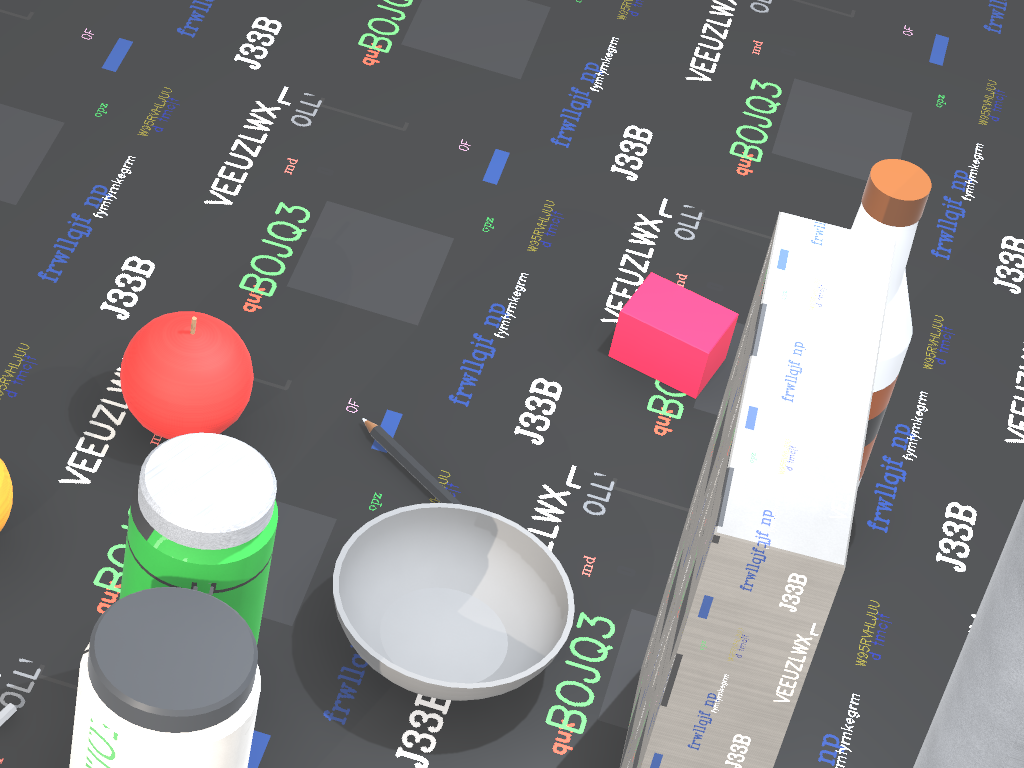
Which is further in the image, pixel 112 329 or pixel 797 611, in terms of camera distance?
pixel 112 329

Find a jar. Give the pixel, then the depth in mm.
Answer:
(167, 685), 1300 mm

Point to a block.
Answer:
[673, 335]

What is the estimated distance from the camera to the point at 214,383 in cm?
154.2

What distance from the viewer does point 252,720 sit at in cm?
133.1

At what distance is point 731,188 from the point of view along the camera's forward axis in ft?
5.904

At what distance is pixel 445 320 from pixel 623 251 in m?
0.126

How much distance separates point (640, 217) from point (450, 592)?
12.85 inches

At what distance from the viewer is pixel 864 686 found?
1.539 m

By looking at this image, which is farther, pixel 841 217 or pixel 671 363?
pixel 841 217

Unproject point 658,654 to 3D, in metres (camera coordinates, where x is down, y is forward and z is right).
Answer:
(0.122, 1.374, 0.066)

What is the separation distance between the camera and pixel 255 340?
64.68 inches

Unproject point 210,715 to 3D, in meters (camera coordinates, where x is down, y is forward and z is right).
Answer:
(0.141, 1.298, -0.128)

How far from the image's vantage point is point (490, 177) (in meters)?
1.771

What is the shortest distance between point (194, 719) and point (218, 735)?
1.8 cm

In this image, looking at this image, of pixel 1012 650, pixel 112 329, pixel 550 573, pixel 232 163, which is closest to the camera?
pixel 1012 650

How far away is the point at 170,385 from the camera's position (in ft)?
5.045

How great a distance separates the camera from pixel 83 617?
1.487m

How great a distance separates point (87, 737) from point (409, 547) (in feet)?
0.841
